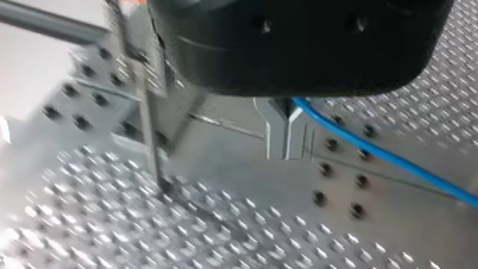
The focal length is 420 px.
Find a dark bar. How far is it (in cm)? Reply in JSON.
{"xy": [3, 10], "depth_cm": 52.0}
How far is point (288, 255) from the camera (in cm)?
30.5
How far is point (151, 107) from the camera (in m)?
0.28
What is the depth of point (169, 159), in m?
0.35
